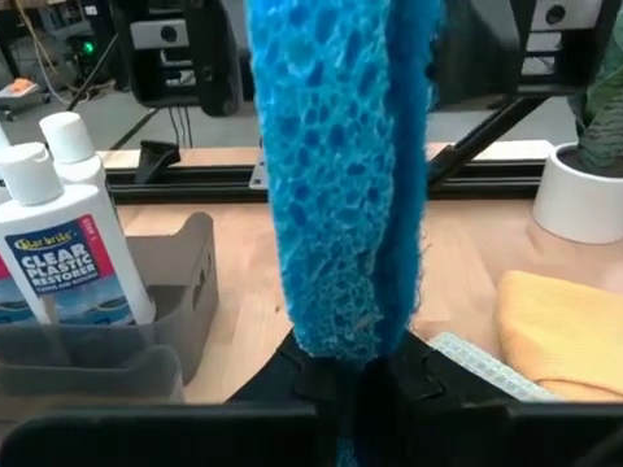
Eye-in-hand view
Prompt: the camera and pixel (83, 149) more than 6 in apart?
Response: Yes

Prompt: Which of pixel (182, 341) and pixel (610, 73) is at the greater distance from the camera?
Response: Pixel (610, 73)

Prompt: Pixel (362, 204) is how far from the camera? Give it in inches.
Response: 2.4 in

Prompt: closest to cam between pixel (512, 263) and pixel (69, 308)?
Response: Pixel (69, 308)

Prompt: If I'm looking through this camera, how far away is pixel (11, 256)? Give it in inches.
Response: 9.7 in

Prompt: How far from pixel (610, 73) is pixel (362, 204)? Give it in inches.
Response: 17.2 in

